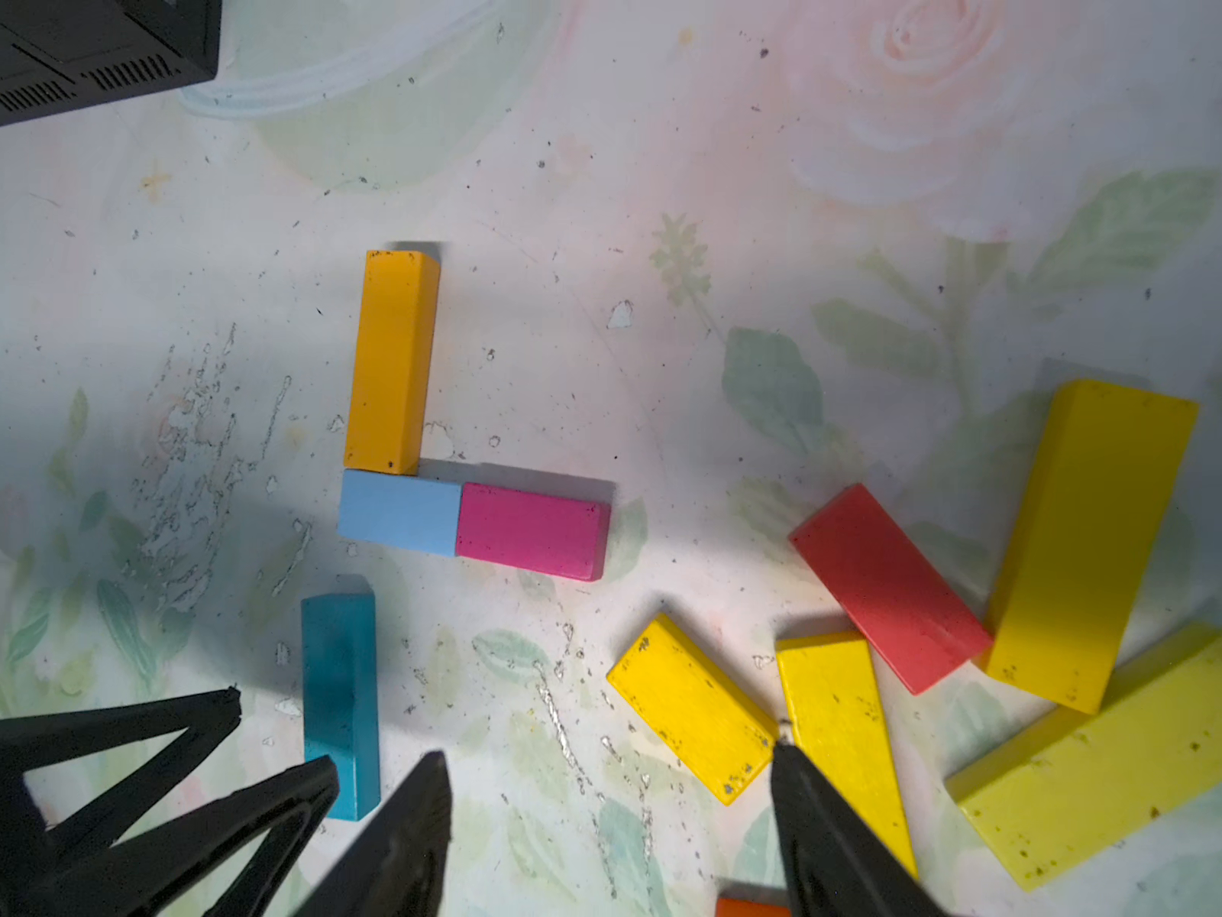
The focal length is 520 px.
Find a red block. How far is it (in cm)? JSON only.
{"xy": [914, 619], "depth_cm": 16.6}
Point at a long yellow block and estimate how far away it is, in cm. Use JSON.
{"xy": [1199, 711], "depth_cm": 14.6}
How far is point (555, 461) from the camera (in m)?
0.218
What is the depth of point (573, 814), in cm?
21.2
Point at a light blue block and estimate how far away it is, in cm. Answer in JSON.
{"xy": [400, 510], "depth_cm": 22.2}
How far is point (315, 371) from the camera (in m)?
0.258
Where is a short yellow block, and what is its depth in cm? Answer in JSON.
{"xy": [695, 708], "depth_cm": 18.6}
